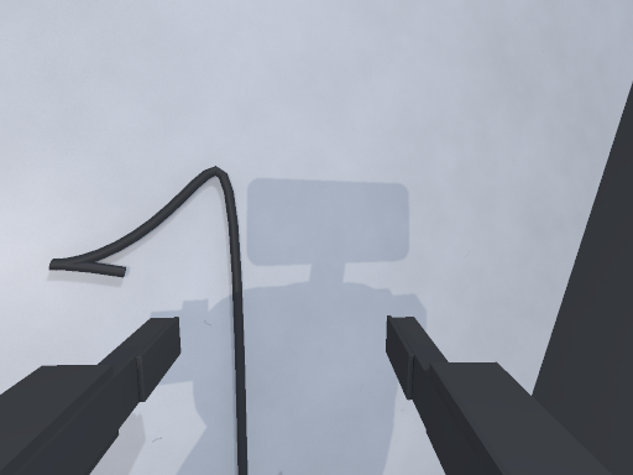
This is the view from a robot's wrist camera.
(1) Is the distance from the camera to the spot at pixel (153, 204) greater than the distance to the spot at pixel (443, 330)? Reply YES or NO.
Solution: NO
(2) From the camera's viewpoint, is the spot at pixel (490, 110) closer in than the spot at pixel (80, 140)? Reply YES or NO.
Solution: NO
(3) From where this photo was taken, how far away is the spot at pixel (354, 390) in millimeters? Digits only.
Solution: 212
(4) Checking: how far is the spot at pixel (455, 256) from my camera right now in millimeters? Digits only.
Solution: 244
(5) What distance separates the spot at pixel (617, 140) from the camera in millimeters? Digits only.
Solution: 619
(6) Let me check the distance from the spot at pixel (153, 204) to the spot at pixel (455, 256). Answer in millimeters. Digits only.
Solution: 188
